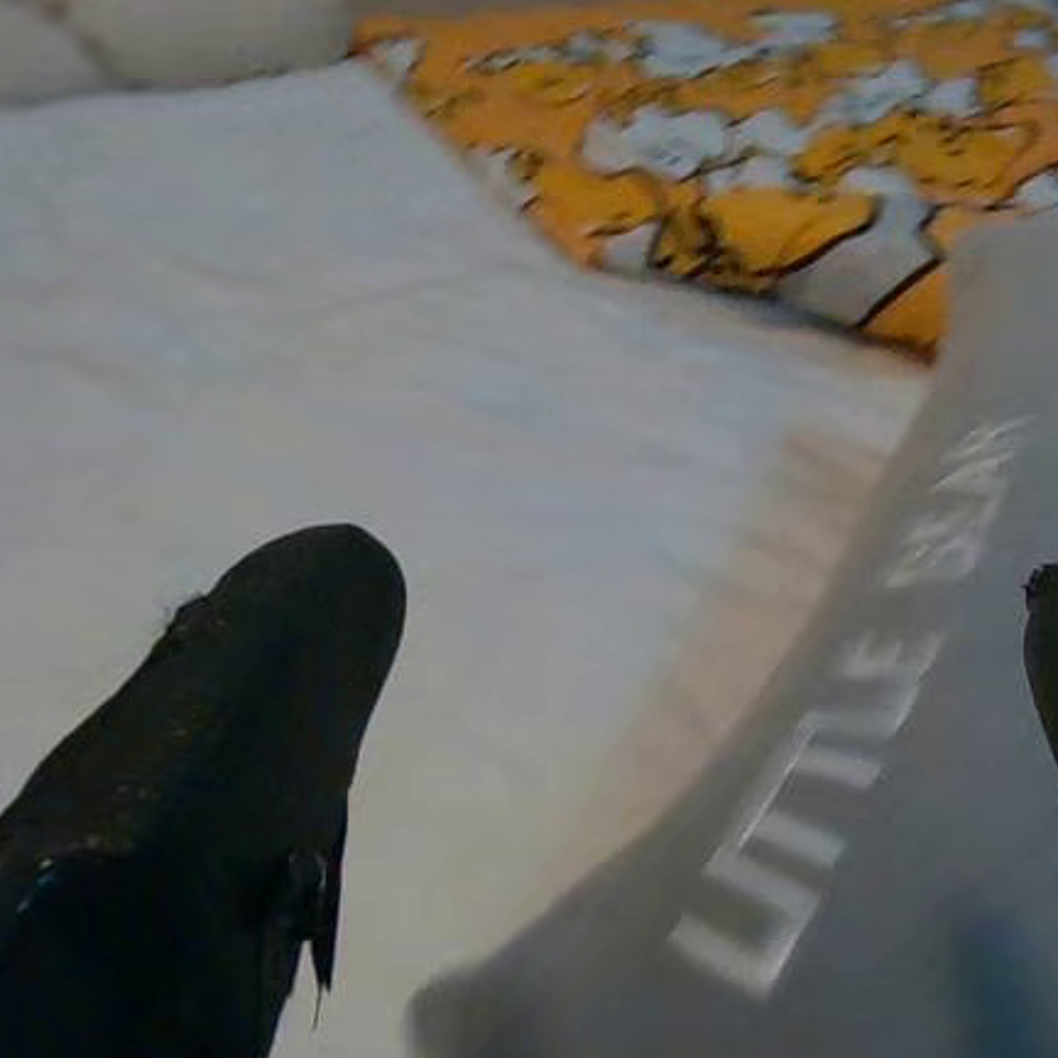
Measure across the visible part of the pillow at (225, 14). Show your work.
Physical size ≈ 26.4 cm
Edge pixels: (68, 29), (344, 4)
Size in the image = sqrt((344 - 68)^2 + (29 - 4)^2) = 277 px
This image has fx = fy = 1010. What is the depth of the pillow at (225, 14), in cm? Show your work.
Depth = focal length * physical size / size in the image = 1010 * 26.4 / 277 = 96.3 cm
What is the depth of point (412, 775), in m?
0.328
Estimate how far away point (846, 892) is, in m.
0.170
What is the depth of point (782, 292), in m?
0.574
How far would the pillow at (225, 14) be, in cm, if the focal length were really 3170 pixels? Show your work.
Depth = focal length * physical size / size in the image = 3170 * 26.4 / 277 = 302.1 cm
